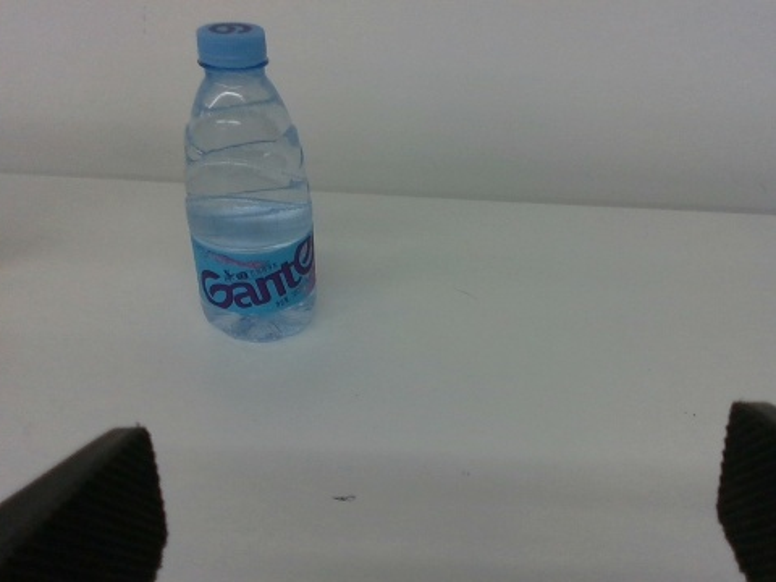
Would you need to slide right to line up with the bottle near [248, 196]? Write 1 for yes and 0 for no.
0
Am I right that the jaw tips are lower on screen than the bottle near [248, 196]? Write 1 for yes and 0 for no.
1
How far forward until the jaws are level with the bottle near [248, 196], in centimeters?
about 25.9 cm
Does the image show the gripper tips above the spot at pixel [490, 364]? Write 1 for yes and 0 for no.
0
